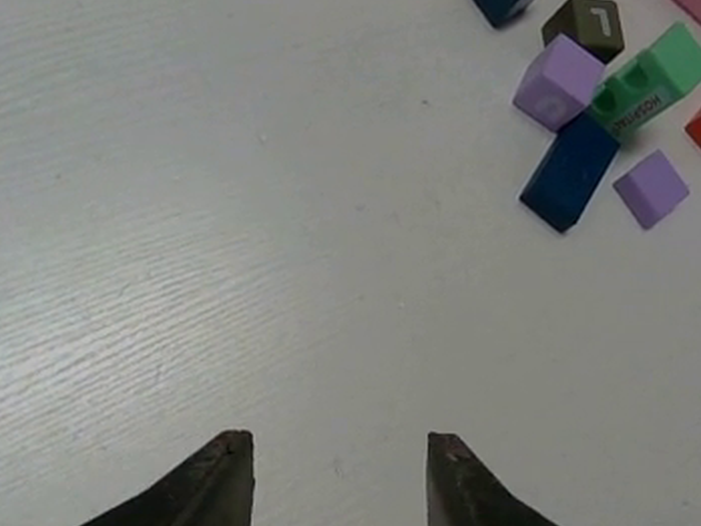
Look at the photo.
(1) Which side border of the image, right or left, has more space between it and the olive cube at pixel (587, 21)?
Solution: left
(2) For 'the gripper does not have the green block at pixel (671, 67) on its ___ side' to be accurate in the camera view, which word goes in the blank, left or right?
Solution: left
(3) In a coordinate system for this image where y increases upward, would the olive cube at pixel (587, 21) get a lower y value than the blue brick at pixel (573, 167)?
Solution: no
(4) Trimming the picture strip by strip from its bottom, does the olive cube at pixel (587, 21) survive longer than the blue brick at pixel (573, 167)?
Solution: yes
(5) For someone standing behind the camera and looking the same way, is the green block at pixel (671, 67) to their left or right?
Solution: right
